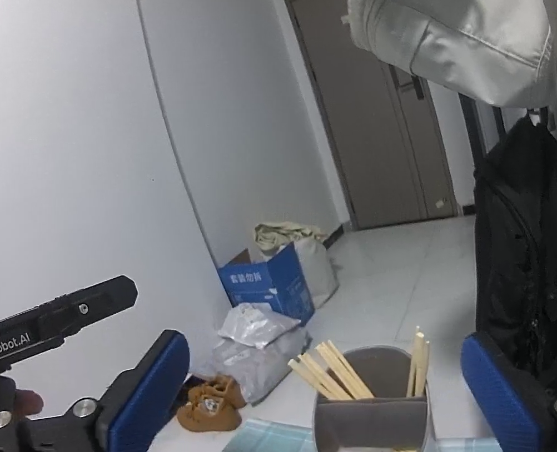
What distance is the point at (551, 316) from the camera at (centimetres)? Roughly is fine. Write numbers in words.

Thirty centimetres

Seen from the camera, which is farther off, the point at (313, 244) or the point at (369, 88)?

The point at (369, 88)

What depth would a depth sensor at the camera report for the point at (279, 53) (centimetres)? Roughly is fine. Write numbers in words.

Two hundred twenty-six centimetres

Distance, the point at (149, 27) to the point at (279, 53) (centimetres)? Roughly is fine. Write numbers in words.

One hundred seventeen centimetres

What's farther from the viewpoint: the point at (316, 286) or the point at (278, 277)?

The point at (316, 286)

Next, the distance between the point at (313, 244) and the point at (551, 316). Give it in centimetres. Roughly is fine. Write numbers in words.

One hundred thirty-one centimetres

